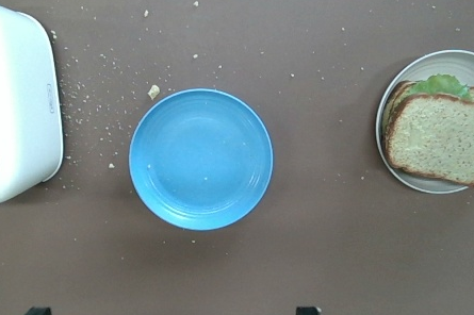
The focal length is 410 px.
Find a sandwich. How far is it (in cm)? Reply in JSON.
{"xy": [440, 123], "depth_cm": 52.5}
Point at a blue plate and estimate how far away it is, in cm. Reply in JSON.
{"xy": [201, 155], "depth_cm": 58.6}
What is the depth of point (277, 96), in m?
0.579
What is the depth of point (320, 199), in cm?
60.7
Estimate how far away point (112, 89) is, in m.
0.574
